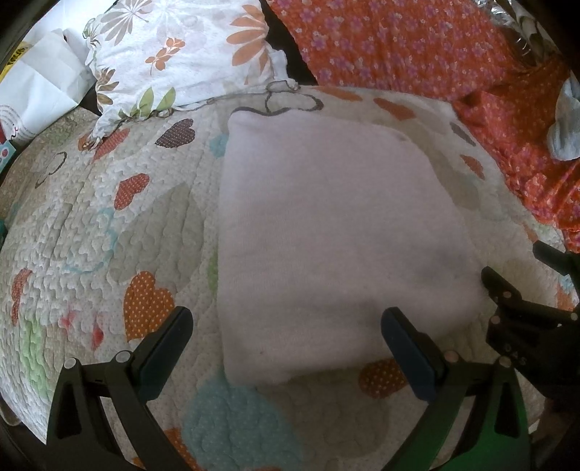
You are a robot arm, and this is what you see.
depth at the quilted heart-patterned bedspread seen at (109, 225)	0.204 meters
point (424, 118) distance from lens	0.335 meters
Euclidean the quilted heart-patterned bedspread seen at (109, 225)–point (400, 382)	0.328 meters
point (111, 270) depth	0.172 meters
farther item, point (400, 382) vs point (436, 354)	point (400, 382)
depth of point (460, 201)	0.232 meters
